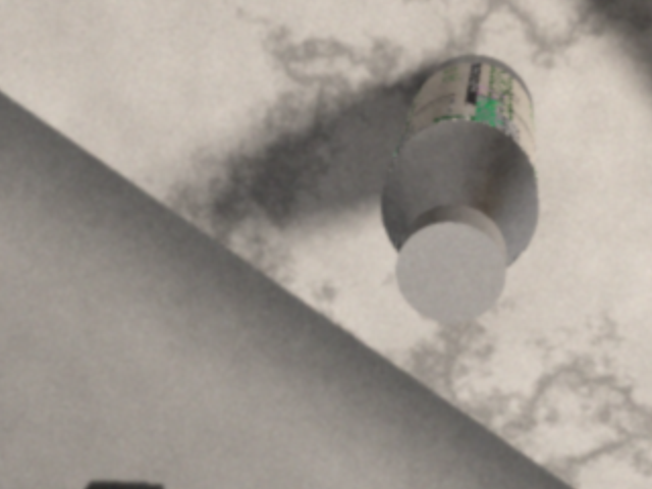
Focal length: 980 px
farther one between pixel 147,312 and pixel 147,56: pixel 147,312
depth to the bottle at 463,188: 0.277 m
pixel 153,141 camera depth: 0.430 m
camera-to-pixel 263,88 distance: 0.412 m
